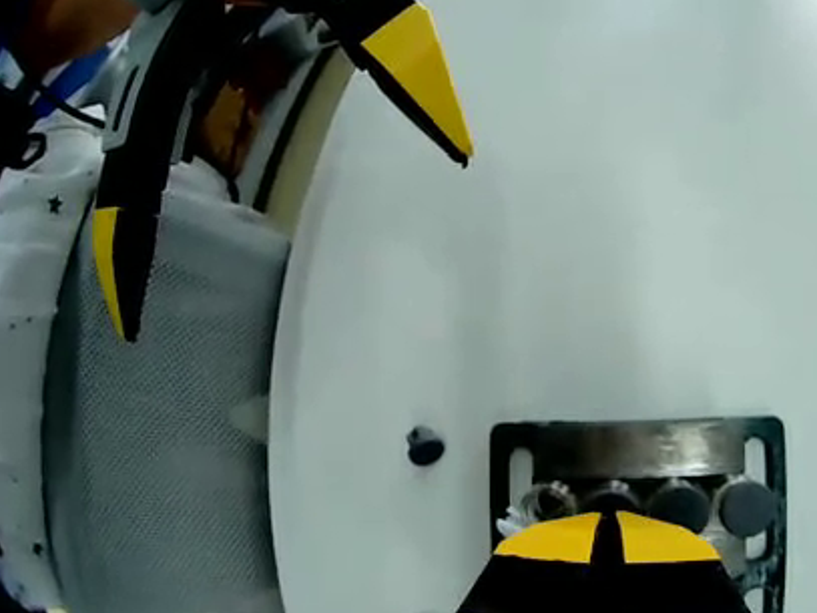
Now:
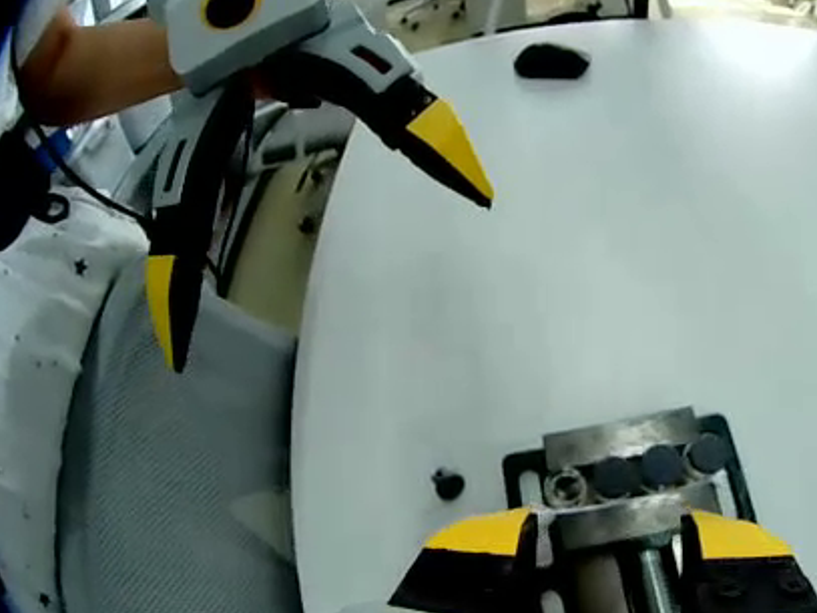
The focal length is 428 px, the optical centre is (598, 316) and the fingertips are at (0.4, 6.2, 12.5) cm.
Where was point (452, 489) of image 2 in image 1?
[430, 455]
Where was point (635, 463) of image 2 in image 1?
[649, 493]
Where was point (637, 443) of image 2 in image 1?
[658, 462]
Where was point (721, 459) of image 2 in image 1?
[762, 519]
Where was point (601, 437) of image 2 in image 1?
[613, 443]
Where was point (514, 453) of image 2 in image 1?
[508, 423]
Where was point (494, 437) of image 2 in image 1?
[489, 404]
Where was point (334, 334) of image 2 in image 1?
[335, 254]
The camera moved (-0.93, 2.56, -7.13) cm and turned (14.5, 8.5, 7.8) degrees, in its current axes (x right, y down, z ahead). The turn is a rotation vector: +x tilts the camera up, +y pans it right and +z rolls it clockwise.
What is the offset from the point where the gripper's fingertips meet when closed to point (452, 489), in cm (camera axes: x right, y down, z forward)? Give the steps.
In image 1: (430, 455)
Lens distortion: significant, but it mostly cancels in the depth
Corrected for the turn = (430, 455) rotated by (-14.5, -8.5, -7.8) degrees = (355, 639)
Parallax in y = 639 - 489 = 150 px
Pixels from centre = 639 - 316 = 323 px
Depth = (focal length × move down - pixels from centre × move ahead) / parallax = (428 × 2.56 - 323 × (-7.13)) / 150 = (1095.68 - (-2302.99)) / 150 = 3398.67 / 150 = 22.7 cm
Right of the camera ≈ -8.6 cm
Down from the camera ≈ 10.2 cm
Offset = (right, down, depth) - fingertips = (-8.6, 10.2, 22.7) - (0.4, 6.2, 12.5) = (-9.0, 4.0, 10.2) cm
Would the fingertips close on that exact spot? no
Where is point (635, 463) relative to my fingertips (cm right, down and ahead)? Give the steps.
In image 1: (649, 493)
Lens distortion: small
Corrected for the turn = (649, 493) rotated by (-14.5, -8.5, -7.8) degrees = (623, 629)
Parallax in y = 629 - 463 = 166 px
Pixels from centre = 629 - 316 = 313 px
Depth = (focal length × move down - pixels from centre × move ahead) / parallax = (428 × 2.56 - 313 × (-7.13)) / 166 = (1095.68 - (-2231.69)) / 166 = 3327.37 / 166 = 20.0 cm
Right of the camera ≈ 1.8 cm
Down from the camera ≈ 7.2 cm
Offset = (right, down, depth) - fingertips = (1.8, 7.2, 20.0) - (0.4, 6.2, 12.5) = (1.4, 1.0, 7.5) cm
Would the fingertips close on that exact spot? no
